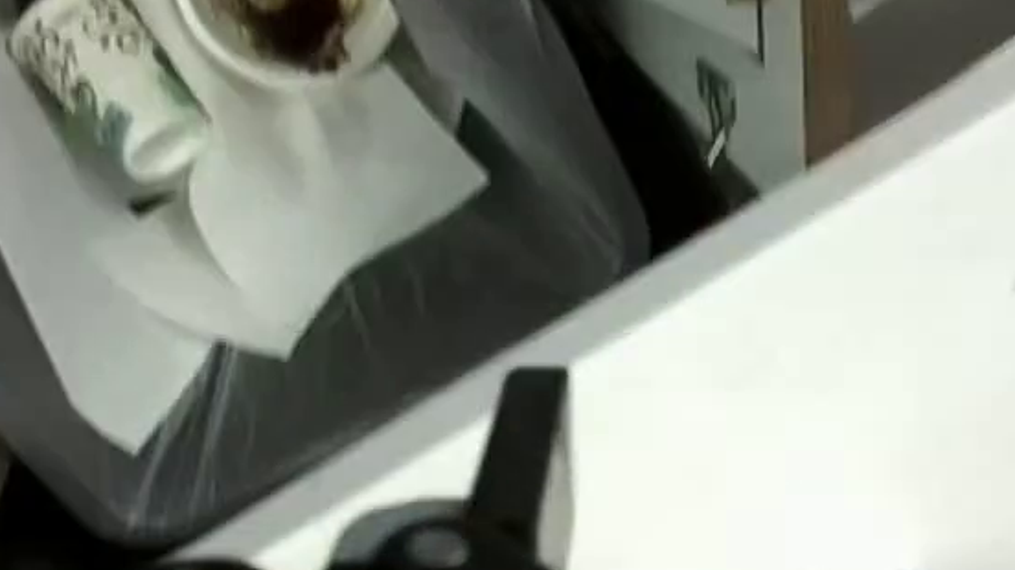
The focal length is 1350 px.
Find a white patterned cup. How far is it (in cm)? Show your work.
Position in the image: (83, 46)
Endpoints: (63, 122), (163, 53)
Size in the image = sqrt((163 - 63)^2 + (122 - 53)^2) = 121 px
True size ≈ 7.6 cm
Depth = focal length * true size / size in the image = 1350 * 7.6 / 121 = 84.8 cm
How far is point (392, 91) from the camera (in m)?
0.927
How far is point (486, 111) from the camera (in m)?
0.858
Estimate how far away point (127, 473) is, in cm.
79.3
